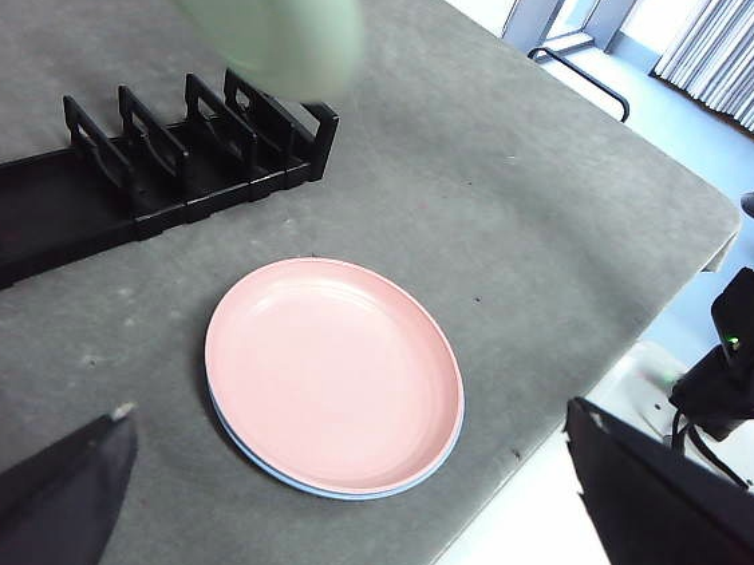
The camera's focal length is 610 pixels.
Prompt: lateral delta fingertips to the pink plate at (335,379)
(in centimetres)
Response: Left 1.5 cm.

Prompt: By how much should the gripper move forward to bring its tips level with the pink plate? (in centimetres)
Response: Roughly 31.6 cm.

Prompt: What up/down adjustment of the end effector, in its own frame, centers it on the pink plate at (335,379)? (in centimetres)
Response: Down 17.6 cm.

